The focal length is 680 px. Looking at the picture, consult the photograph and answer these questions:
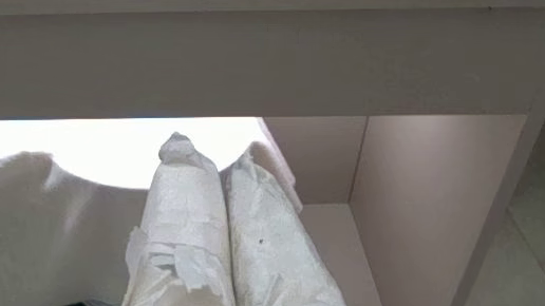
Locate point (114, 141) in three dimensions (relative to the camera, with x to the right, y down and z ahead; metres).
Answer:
(-0.173, -0.013, 0.740)

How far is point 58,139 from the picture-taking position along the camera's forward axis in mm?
727

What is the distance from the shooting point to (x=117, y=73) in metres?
0.51

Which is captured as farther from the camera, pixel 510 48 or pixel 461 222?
pixel 461 222

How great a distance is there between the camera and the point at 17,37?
0.47 m

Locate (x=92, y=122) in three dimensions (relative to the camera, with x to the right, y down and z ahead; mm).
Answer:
(-202, -34, 754)

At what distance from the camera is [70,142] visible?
724mm

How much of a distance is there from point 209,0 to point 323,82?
114 millimetres

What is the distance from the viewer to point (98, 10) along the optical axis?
472mm

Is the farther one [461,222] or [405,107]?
[461,222]

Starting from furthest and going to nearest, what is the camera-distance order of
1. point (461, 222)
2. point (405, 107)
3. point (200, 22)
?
point (461, 222), point (405, 107), point (200, 22)

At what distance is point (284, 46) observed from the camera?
519 millimetres

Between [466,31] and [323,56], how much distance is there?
103 mm

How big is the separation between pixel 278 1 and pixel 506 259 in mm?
1257

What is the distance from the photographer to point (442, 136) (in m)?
0.76

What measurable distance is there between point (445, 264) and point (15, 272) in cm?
46.5

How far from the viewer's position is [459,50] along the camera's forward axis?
1.793ft

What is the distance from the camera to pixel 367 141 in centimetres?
101.9

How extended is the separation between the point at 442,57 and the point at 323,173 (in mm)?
545

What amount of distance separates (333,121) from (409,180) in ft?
0.67

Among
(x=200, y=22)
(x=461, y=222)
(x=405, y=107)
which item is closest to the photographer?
(x=200, y=22)

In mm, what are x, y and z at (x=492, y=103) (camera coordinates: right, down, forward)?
(171, -37, 585)
